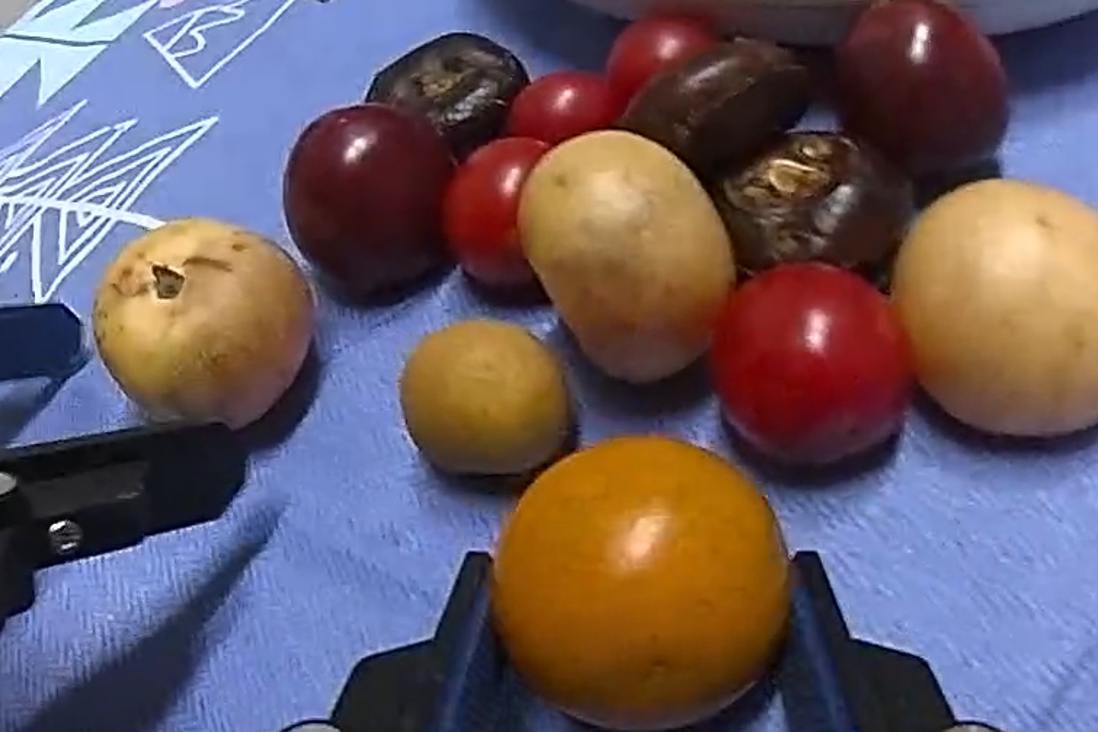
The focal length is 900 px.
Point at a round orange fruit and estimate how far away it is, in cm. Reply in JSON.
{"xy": [640, 582], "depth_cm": 10.1}
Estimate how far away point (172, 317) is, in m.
0.152
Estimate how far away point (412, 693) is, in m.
0.089
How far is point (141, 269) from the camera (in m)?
0.155
